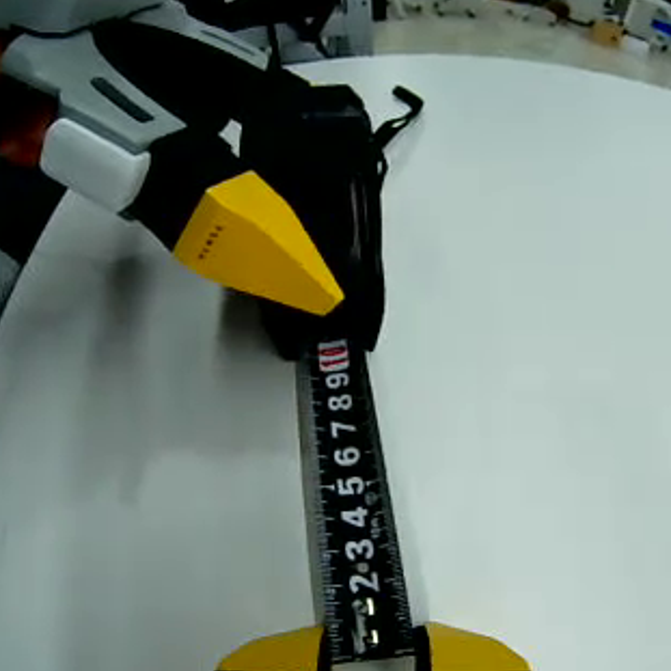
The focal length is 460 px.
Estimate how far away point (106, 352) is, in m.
0.178
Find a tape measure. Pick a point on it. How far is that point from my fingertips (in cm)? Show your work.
Where the fingertips would meet: pixel (390, 609), depth ≈ 12.5 cm
Tape measure: pixel (357, 562), depth ≈ 11.6 cm
Ahead = object depth - fingertip depth = 11.6 - 12.5 = -0.9 cm
Right of the fingertips ≈ -0.9 cm
Down from the fingertips ≈ -1.9 cm
Total distance = √(ahead² + right² + down²) = √((-0.9)² + (-0.9)² + (-1.9)²) = 2.3 cm
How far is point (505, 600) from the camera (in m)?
0.127
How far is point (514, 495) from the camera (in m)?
0.144
